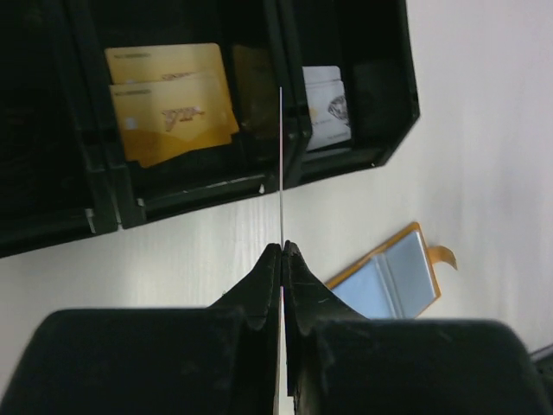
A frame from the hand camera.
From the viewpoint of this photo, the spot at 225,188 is 244 millimeters away.
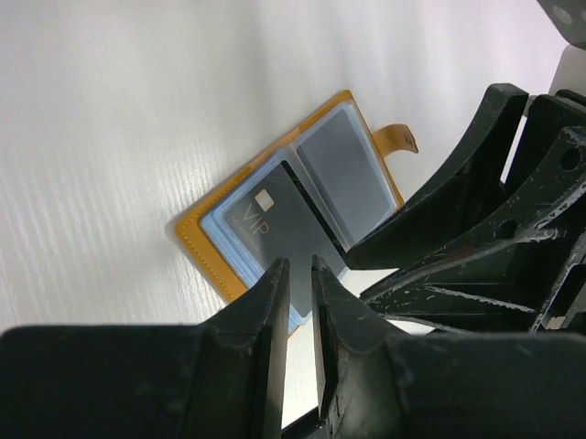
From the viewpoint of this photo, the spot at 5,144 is 145 millimeters away.
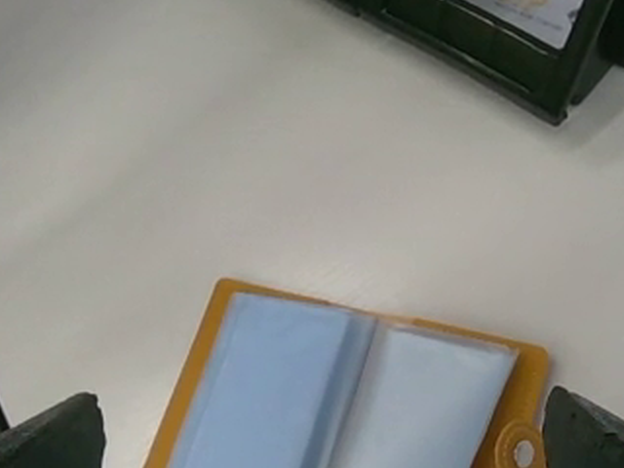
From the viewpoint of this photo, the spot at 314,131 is 397 millimeters away.
